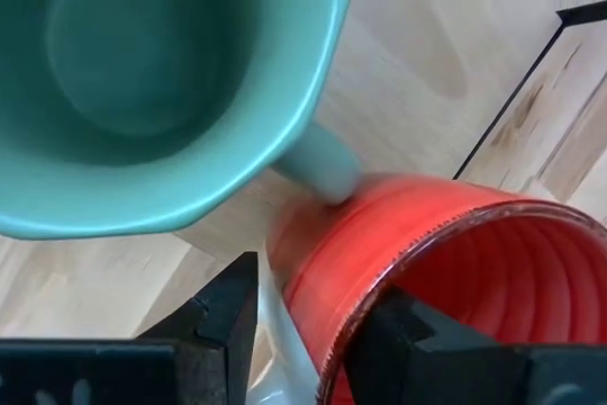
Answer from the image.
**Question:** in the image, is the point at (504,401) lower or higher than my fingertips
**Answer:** lower

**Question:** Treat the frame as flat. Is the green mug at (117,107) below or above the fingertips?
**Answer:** above

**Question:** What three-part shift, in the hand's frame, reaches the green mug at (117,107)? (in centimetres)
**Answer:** left 7.3 cm, up 4.2 cm, forward 6.2 cm

